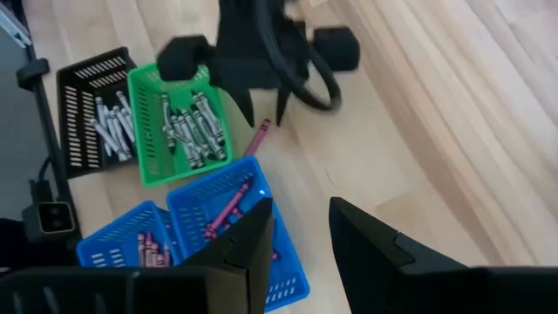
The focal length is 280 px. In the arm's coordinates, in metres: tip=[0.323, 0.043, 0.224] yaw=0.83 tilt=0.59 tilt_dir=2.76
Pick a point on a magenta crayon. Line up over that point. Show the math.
Magenta crayon: pixel (258, 139)
Where the gripper would land: (330, 211)
Offset right in the picture ≈ -0.087 m
Offset up in the picture ≈ 0.090 m
Picture right, in the arm's axes = (cos(yaw), sin(yaw)) = (cos(0.83), sin(0.83)) = (0.675, 0.738)
Picture up, in the arm's axes = (-sin(yaw), cos(yaw)) = (-0.738, 0.675)
Move = offset right · picture right + offset up · picture up = -0.087 · (0.675, 0.738) + 0.090 · (-0.738, 0.675) = (-0.125, -0.003) m
Goal = tip + move = (0.323, 0.043) + (-0.125, -0.003) = (0.198, 0.040) m
Distance to move = √((-0.125)² + (-0.003)²) = 0.125 m
Lined up already (within 0.02 m)? 0.125 ≥ 0.02, so no
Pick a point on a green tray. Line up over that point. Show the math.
Green tray: pixel (166, 168)
Where the gripper would land: (330, 211)
Offset right in the picture ≈ -0.206 m
Offset up in the picture ≈ 0.052 m
Picture right, in the arm's axes = (cos(yaw), sin(yaw)) = (cos(0.83), sin(0.83)) = (0.675, 0.738)
Picture up, in the arm's axes = (-sin(yaw), cos(yaw)) = (-0.738, 0.675)
Move = offset right · picture right + offset up · picture up = -0.206 · (0.675, 0.738) + 0.052 · (-0.738, 0.675) = (-0.177, -0.117) m
Goal = tip + move = (0.323, 0.043) + (-0.177, -0.117) = (0.146, -0.074) m
Distance to move = √((-0.177)² + (-0.117)²) = 0.212 m
Lined up already (within 0.02 m)? 0.212 ≥ 0.02, so no
